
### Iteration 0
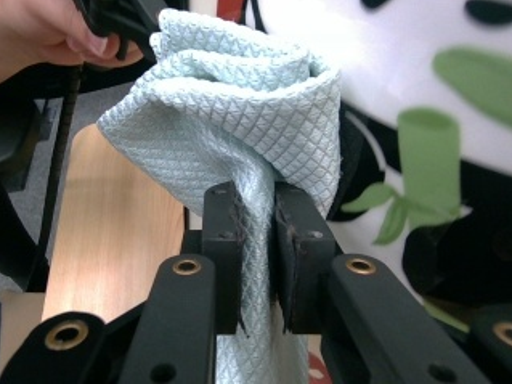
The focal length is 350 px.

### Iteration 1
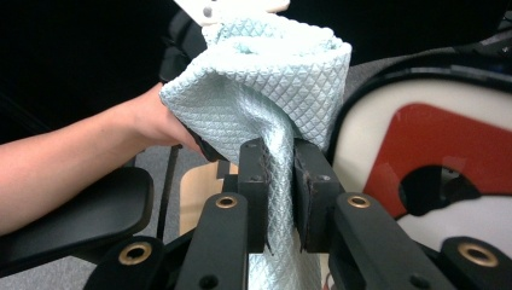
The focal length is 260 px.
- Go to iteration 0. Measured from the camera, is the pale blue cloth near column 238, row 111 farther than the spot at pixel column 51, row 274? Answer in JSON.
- {"result": false}

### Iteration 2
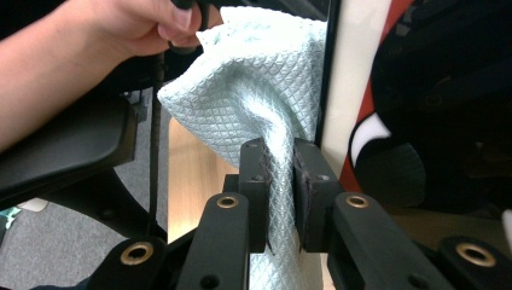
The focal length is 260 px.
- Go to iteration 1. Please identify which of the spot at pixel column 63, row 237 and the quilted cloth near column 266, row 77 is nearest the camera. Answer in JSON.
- {"result": "quilted cloth near column 266, row 77"}
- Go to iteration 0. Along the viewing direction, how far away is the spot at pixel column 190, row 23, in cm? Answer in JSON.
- {"result_cm": 8.5}
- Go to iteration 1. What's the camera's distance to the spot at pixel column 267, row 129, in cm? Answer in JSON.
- {"result_cm": 9.4}
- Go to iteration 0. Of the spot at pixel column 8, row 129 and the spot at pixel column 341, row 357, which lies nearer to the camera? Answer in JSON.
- {"result": "spot at pixel column 341, row 357"}
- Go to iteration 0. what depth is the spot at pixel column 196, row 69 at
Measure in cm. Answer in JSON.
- {"result_cm": 8.4}
